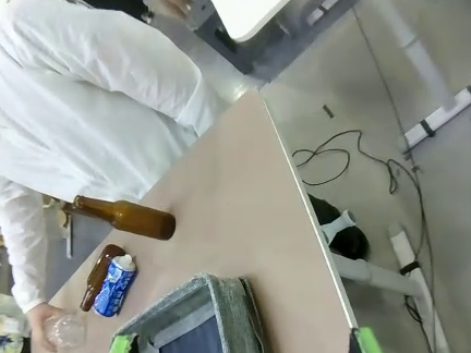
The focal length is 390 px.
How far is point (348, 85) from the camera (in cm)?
160.3
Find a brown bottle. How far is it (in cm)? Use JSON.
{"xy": [129, 217], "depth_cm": 66.9}
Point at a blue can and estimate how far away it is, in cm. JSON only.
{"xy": [121, 274], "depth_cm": 77.1}
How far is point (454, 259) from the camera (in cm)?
114.0
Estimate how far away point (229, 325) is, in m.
0.470
